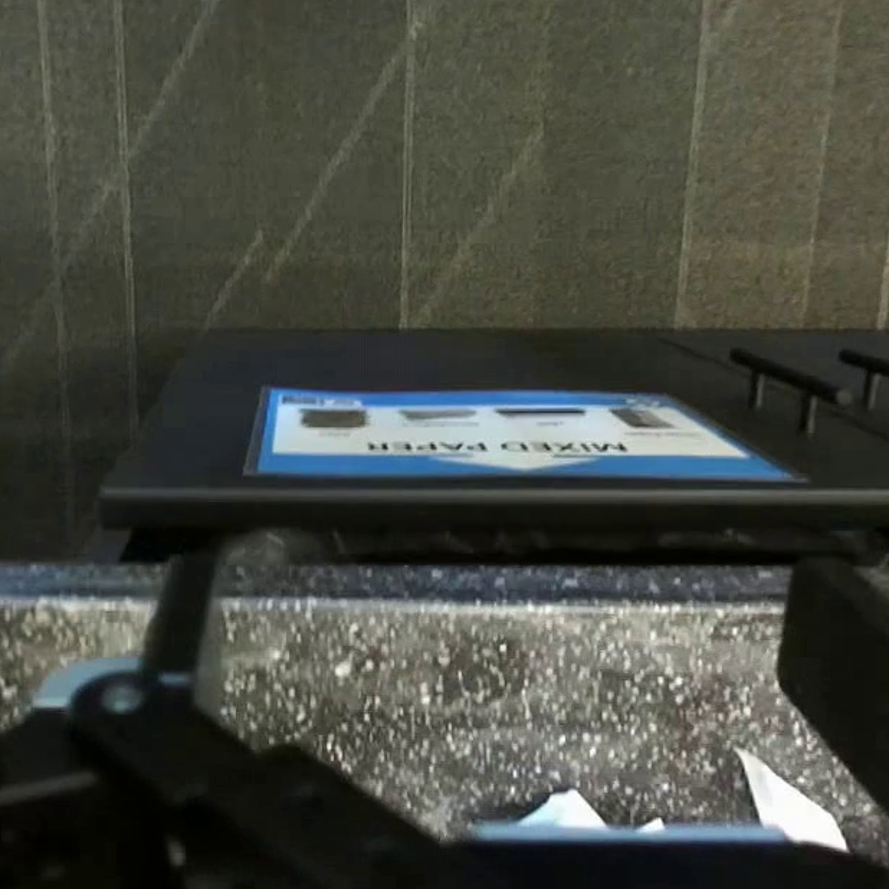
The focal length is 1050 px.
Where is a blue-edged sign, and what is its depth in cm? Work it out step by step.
Pixel: (335, 433)
Edges: (259, 432), (728, 437)
Size in pixels = sqrt((728 - 259)**2 + (437 - 432)**2) = 469 px
Real size ~ 28.2 cm
Distance = focal length * real size / size in pixels = 1050 * 28.2 / 469 = 63.1 cm
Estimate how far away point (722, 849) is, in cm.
9.4
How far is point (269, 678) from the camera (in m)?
0.355
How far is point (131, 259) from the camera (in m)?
1.173
